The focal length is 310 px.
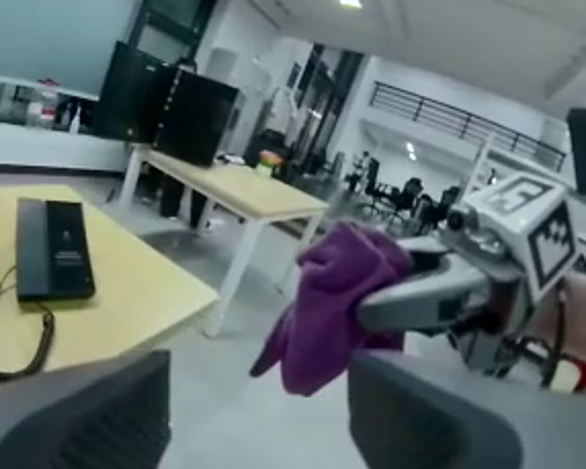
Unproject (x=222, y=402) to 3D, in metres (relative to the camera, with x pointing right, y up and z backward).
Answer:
(-0.275, -0.697, -1.176)

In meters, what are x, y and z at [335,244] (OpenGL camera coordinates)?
(0.029, -0.007, -0.214)

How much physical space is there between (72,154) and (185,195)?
117.7 centimetres

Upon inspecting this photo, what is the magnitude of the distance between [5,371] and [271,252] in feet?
8.686

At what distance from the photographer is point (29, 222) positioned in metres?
0.383

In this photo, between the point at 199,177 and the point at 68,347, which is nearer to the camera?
the point at 68,347

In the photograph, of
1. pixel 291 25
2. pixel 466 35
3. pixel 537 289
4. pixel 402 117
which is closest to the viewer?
pixel 537 289

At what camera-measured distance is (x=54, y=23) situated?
6.036 ft

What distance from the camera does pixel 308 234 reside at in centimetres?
214.7

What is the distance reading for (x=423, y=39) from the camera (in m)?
3.015

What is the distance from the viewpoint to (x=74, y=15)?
76.90 inches

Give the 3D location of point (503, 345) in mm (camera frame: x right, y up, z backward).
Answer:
(166, -88, -219)

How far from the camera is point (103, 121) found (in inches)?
46.39

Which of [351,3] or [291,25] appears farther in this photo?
[291,25]

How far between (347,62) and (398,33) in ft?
6.448

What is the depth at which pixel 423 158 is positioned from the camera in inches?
205.05

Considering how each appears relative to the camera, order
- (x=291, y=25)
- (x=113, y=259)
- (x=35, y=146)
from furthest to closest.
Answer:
1. (x=291, y=25)
2. (x=35, y=146)
3. (x=113, y=259)

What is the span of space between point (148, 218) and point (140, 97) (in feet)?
4.528

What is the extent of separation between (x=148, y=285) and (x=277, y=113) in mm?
4428

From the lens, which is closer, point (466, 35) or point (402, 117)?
point (466, 35)

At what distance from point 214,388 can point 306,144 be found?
4433 millimetres

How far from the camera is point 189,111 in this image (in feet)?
4.829

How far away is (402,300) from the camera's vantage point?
0.677 ft
